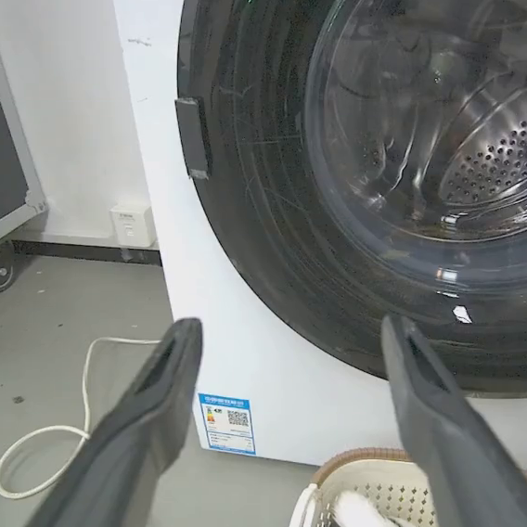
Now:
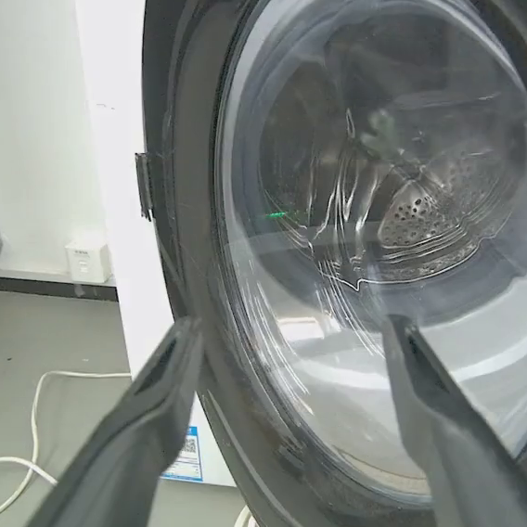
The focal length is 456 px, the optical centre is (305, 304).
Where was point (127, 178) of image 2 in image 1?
[169, 130]
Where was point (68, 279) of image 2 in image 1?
[114, 244]
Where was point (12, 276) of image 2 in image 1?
[60, 241]
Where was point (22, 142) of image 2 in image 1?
[61, 101]
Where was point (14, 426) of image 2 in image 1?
[66, 394]
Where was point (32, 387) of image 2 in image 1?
[82, 354]
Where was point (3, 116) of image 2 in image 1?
[39, 74]
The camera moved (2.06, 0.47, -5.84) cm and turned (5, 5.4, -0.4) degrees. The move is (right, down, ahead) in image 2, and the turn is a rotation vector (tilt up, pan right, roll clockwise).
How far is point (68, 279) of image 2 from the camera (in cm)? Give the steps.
Match in image 1: (114, 244)
Lens distortion: small
Without the rotation = (114, 244) rotated by (-5, -5.4, 0.4) degrees = (63, 281)
Shift in x = 63 - 68 = -5 px, too small to triangulate
Estimated depth ≈ 119.1 cm
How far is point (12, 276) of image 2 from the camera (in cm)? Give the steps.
Match in image 1: (60, 241)
Lens distortion: small
Without the rotation = (60, 241) rotated by (-5, -5.4, 0.4) degrees = (4, 277)
Shift in x = 4 - 12 = -8 px, too small to triangulate
Estimated depth ≈ 120.2 cm
